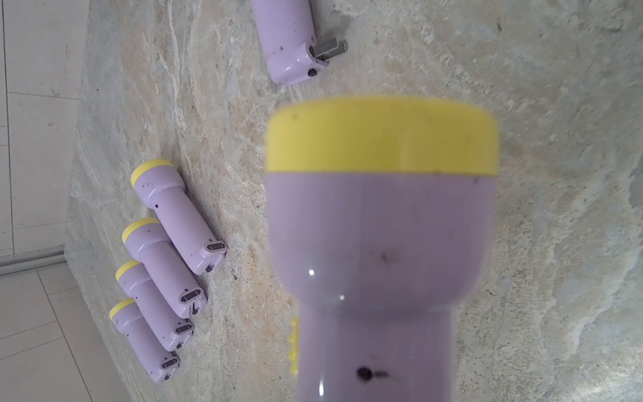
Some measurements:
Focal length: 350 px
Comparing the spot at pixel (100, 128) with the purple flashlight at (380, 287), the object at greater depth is the spot at pixel (100, 128).
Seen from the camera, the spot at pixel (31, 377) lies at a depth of 739 mm.
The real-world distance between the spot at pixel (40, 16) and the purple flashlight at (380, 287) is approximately 610 mm.
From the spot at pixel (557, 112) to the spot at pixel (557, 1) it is 46 mm.
